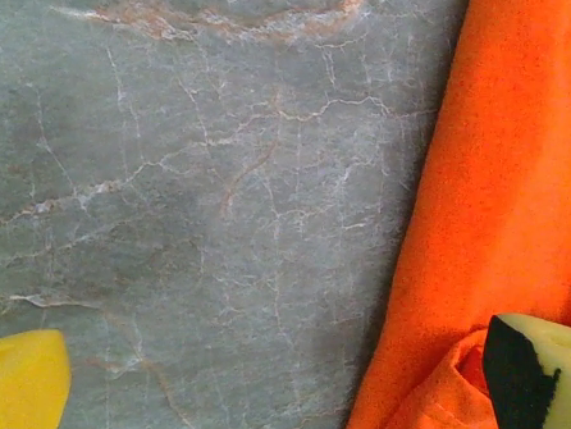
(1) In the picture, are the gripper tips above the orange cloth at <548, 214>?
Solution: No.
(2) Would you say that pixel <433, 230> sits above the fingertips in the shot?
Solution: Yes.
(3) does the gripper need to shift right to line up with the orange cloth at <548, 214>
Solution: Yes.
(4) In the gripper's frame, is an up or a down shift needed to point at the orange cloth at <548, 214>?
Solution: Down.
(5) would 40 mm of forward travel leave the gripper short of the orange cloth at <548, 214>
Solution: Yes.
